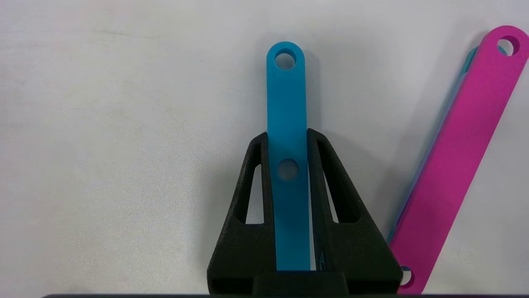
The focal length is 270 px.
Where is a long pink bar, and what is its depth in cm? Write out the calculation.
Location: (487, 86)
Edge pixels: (406, 266), (514, 27)
Size in pixels = sqrt((514 - 406)^2 + (266 - 27)^2) = 262 px
Real size: about 11.5 cm
Depth = focal length * real size / size in pixels = 270 * 11.5 / 262 = 11.9 cm
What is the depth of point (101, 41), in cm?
13.7
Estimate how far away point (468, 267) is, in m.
0.125
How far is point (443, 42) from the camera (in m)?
0.133
